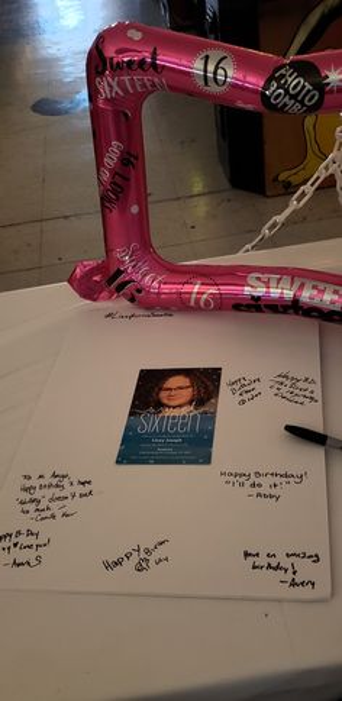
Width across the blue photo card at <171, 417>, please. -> I'd estimate 14 cm.
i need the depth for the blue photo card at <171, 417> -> It's roughly 170 cm from the lens.
